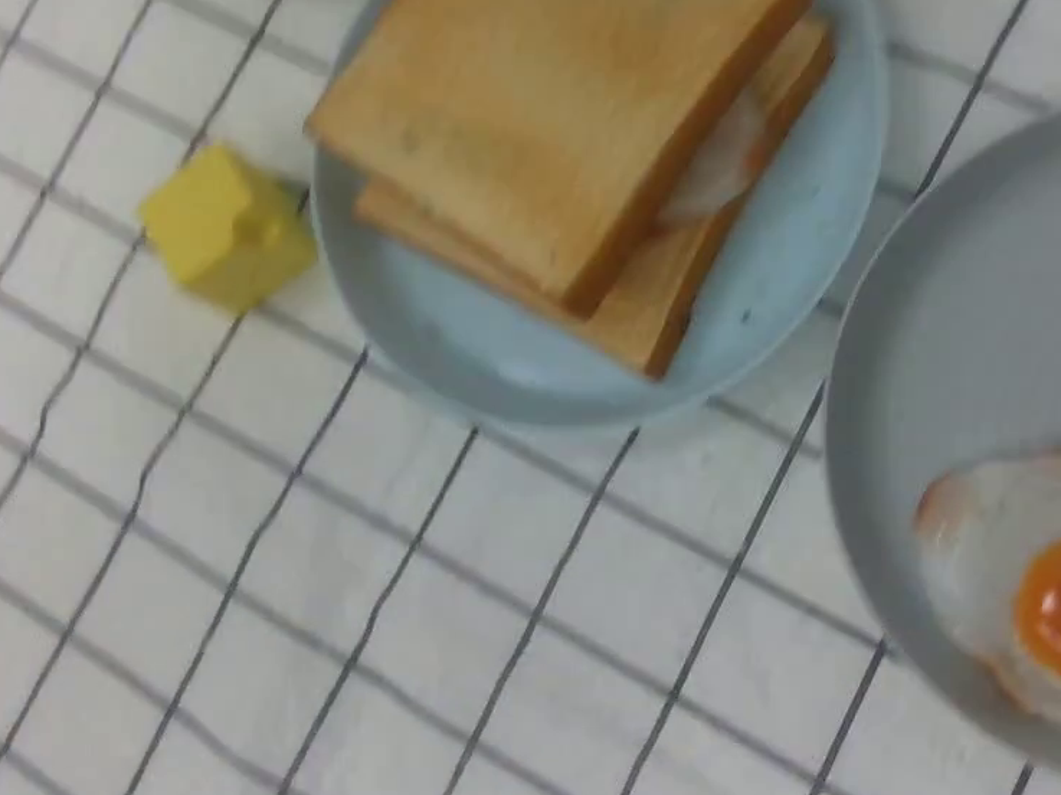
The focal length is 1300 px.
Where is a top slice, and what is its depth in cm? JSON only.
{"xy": [589, 13], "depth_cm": 38.9}
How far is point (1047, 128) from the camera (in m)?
0.376
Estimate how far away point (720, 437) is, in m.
0.396
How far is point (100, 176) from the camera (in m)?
0.478
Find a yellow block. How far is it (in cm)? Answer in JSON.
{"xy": [225, 229], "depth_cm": 41.7}
